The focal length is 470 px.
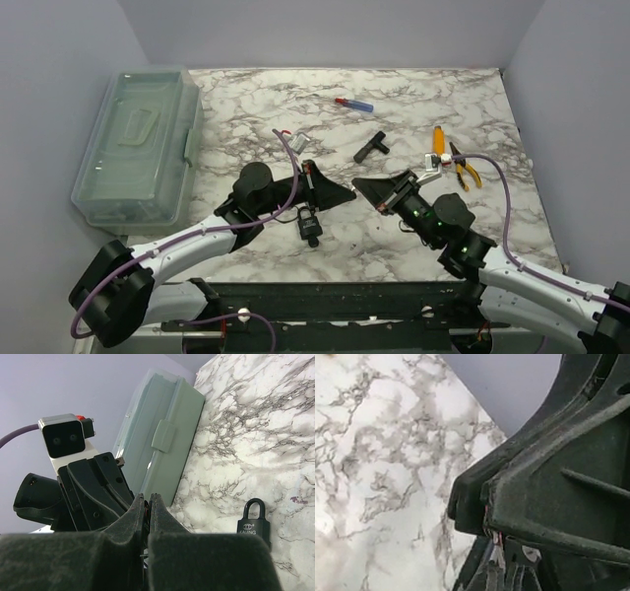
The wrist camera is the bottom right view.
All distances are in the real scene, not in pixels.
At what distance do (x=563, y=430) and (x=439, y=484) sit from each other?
398 millimetres

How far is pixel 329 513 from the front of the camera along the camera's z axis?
41.0 centimetres

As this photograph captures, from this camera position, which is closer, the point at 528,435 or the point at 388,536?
the point at 528,435

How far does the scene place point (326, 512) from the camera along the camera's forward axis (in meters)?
0.407

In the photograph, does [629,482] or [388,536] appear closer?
[629,482]

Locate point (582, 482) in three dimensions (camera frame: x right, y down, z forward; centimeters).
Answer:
(3.7, 0.3, 15.6)

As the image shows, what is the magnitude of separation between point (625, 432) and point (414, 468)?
14.31 inches

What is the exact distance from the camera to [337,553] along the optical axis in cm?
39.5

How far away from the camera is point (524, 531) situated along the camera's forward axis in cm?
13.4

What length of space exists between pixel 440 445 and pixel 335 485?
177 mm

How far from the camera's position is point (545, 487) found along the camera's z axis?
14.6cm

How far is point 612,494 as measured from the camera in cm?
16.6

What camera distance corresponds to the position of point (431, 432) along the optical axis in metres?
0.582

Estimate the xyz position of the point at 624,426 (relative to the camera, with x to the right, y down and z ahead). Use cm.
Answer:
(5.9, -1.8, 18.0)

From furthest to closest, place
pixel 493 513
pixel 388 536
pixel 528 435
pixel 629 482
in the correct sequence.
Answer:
pixel 388 536 → pixel 629 482 → pixel 528 435 → pixel 493 513

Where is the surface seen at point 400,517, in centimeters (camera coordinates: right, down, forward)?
(-6.9, 4.5, 47.0)

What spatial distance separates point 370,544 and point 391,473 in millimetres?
92

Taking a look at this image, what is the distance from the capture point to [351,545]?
0.409m

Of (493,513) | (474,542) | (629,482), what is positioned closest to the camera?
(493,513)

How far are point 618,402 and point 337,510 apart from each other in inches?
12.17

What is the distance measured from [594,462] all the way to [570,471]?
0.018 m

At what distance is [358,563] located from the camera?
0.406 metres
